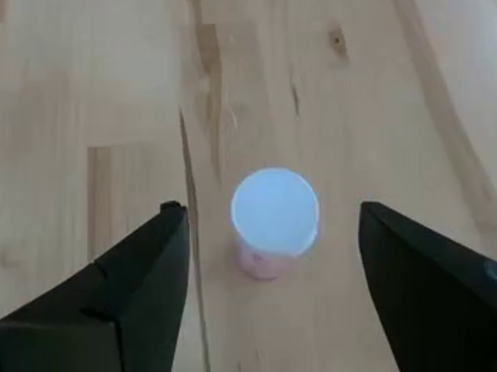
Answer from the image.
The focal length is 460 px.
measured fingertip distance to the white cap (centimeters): 2.6
